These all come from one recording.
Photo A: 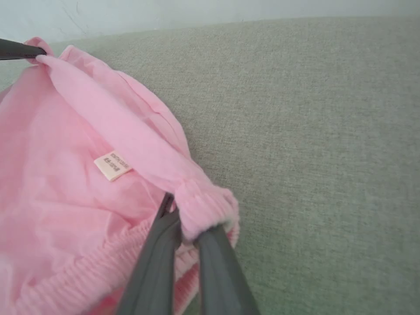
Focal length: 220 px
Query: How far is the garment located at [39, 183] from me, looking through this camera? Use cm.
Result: 14 cm
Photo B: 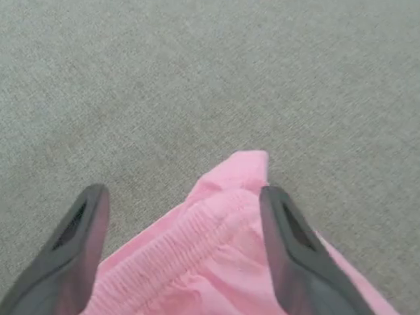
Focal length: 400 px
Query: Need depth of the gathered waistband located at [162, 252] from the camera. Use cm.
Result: 17 cm
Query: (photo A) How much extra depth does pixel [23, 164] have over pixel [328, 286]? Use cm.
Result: 6 cm
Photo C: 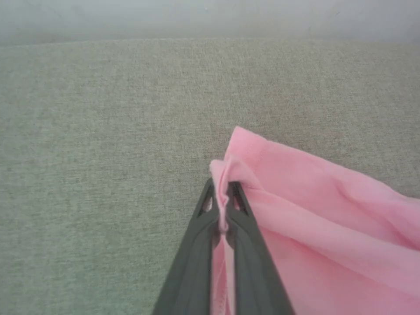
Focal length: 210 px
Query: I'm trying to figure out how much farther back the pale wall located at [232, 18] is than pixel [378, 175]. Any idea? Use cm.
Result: 16 cm
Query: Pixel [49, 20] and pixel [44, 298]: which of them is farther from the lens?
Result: Pixel [49, 20]
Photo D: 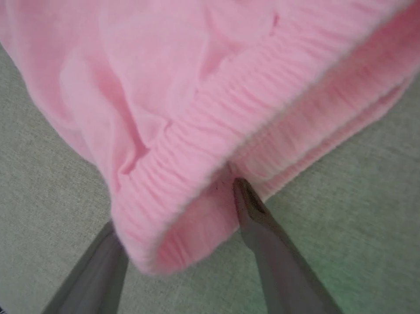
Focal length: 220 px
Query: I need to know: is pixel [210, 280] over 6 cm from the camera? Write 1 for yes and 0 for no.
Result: 1
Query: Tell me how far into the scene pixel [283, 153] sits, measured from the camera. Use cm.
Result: 9 cm
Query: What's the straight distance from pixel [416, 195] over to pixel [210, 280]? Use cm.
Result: 9 cm
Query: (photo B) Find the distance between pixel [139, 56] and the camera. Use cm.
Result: 29 cm
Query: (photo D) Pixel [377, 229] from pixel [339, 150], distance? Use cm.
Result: 3 cm
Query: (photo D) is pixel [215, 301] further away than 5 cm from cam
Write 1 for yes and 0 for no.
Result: 1
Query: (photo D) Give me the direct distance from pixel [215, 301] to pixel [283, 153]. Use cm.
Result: 7 cm
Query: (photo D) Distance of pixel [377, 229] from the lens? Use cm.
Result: 8 cm
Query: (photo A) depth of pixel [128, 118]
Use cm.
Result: 15 cm
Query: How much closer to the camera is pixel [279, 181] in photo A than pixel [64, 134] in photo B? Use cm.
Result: 13 cm
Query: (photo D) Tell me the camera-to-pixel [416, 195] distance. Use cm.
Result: 8 cm
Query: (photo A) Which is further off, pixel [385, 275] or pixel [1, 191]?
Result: Pixel [1, 191]
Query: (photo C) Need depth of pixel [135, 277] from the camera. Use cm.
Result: 11 cm
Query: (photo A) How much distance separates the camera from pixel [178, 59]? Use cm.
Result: 22 cm
